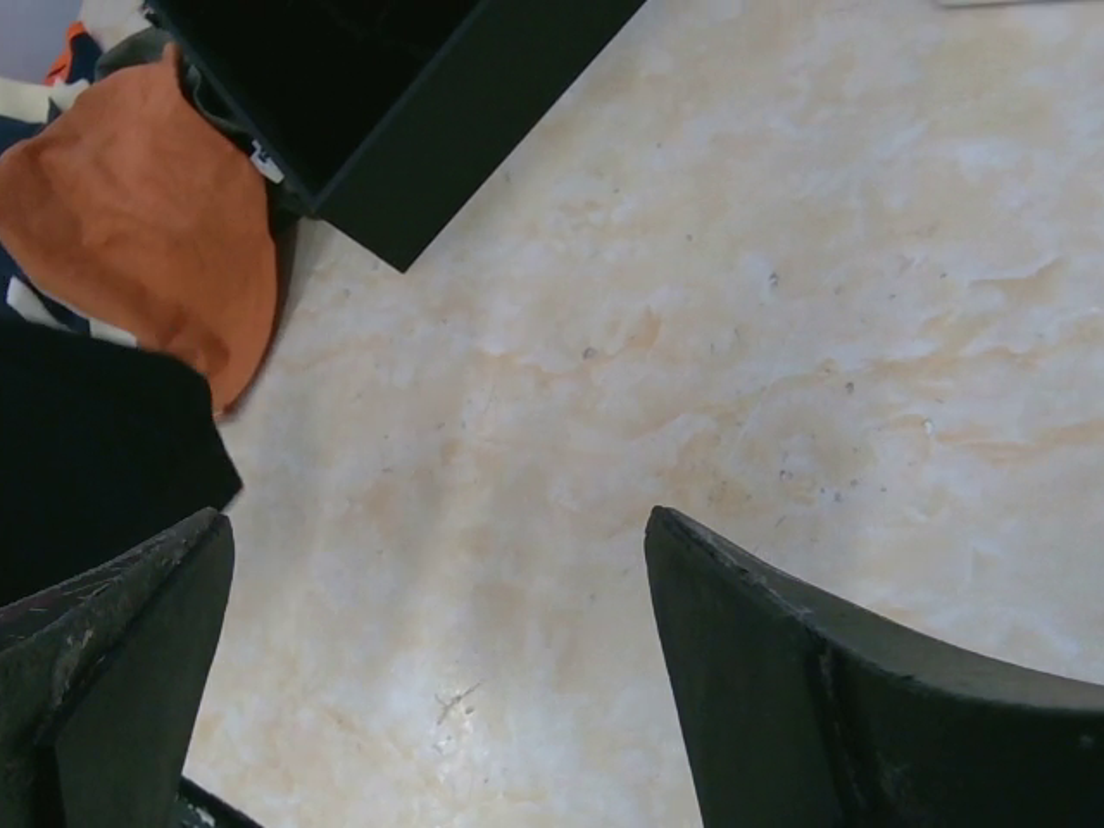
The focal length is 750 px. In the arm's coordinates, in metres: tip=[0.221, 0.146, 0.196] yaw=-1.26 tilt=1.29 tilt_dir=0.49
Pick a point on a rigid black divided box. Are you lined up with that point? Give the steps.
Rigid black divided box: at (430, 125)
Spot straight below the gripper: (692, 611)
Error right in the picture ~ -0.082 m
Error up in the picture ~ 0.231 m
Picture right, in the arm's axes = (cos(yaw), sin(yaw)) = (cos(-1.26), sin(-1.26)) = (0.306, -0.952)
Picture up, in the arm's axes = (-sin(yaw), cos(yaw)) = (0.952, 0.306)
Move = error right * picture right + error up * picture up = -0.082 * (0.306, -0.952) + 0.231 * (0.952, 0.306) = (0.195, 0.149) m
New position = tip + move = (0.221, 0.146) + (0.195, 0.149) = (0.416, 0.295) m
Length of the move = sqrt(0.195**2 + 0.149**2) = 0.245 m
Lined up (within 0.02 m)? 0.245 >= 0.02, so no
